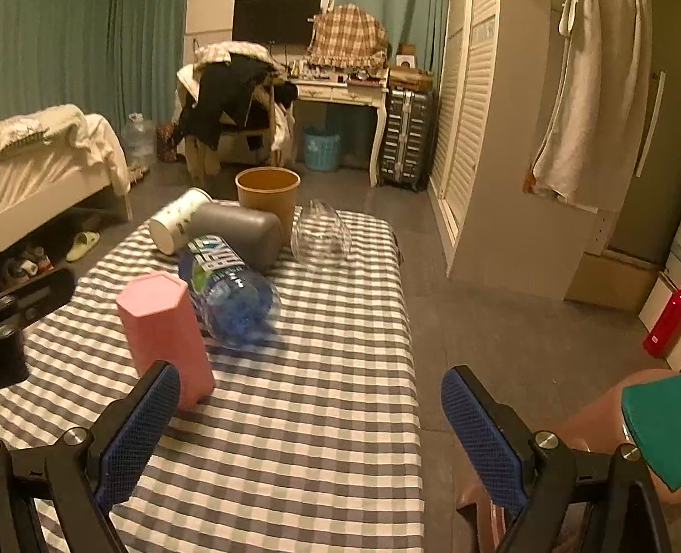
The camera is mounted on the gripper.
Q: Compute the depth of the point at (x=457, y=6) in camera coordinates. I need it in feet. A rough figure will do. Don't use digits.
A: Six feet
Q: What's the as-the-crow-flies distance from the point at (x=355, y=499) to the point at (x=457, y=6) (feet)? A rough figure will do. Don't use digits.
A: Eight feet
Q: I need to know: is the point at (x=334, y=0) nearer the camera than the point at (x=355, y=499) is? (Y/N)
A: N
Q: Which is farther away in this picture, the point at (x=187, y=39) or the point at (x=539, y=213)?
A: The point at (x=187, y=39)
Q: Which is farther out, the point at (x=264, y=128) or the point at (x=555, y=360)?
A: The point at (x=264, y=128)
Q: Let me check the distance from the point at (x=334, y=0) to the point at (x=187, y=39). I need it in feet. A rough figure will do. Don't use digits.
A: Five feet
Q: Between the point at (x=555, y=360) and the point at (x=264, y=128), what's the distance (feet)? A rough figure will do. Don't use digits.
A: Six feet
